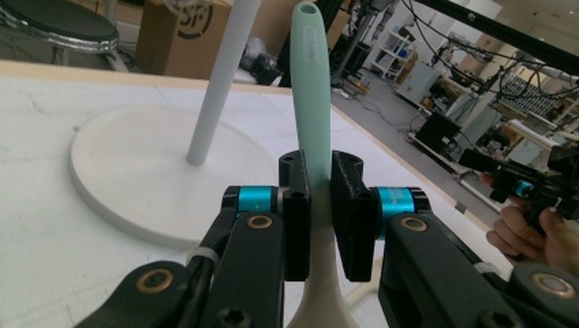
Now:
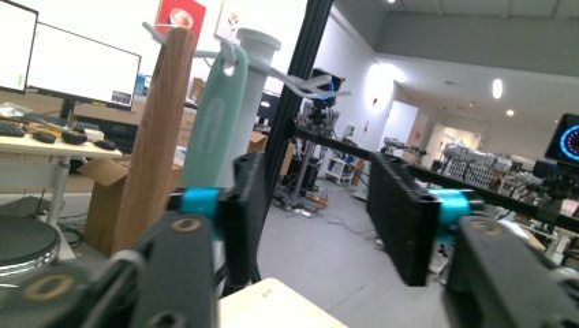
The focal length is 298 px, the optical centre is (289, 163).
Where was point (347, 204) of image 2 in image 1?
[387, 97]
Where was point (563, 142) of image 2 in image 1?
out of view
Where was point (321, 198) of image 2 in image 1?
[362, 85]
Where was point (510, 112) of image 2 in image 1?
out of view
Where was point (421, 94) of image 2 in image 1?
out of view
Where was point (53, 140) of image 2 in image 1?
out of view
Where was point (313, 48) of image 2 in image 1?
out of view
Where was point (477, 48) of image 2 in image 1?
out of view
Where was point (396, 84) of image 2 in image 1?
out of view
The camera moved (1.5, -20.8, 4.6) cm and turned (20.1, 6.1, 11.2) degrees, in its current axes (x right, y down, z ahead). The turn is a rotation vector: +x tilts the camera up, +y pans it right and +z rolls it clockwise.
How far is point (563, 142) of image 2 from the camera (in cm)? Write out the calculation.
Same point in image 1: out of view, so can't triangulate
Depth ~ 76.3 cm
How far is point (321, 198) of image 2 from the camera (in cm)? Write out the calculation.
Same point in image 1: (362, 85)
Lens distortion: small
Without the rotation = (362, 85) rotated by (-20.1, -6.1, -11.2) degrees = (321, 182)
Disparity in y = 182 - 198 = -16 px
Pixels from centre = 182 - 163 = 19 px
Depth = (focal length * move down - pixels from centre * move ahead) / disparity = (298 * (-20.8) - 19 * 4.6) / (-16) = (-6198.4 - 87.4) / (-16) = -6285.8 / (-16) = 392.9 cm
